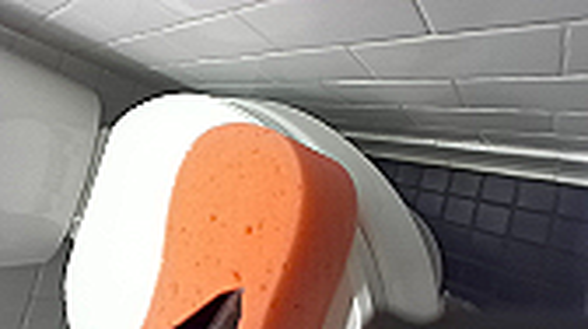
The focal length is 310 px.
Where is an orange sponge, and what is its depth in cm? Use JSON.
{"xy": [260, 215], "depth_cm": 15.9}
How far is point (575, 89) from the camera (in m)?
0.259
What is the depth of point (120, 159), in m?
0.422
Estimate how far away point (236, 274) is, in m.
0.161
